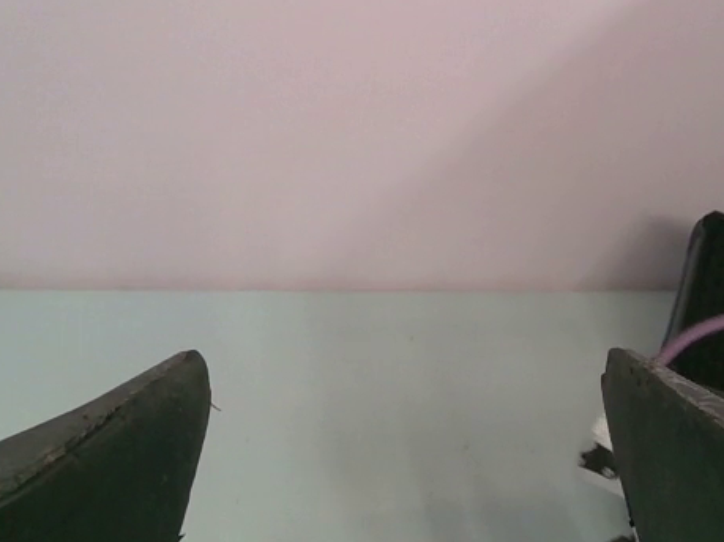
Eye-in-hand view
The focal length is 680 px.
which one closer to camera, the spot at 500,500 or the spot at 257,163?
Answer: The spot at 500,500 is nearer.
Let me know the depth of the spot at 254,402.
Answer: About 68 cm.
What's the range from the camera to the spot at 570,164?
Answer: About 79 cm.
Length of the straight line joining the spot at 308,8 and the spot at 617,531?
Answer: roughly 57 cm
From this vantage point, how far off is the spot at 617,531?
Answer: Maybe 61 cm.
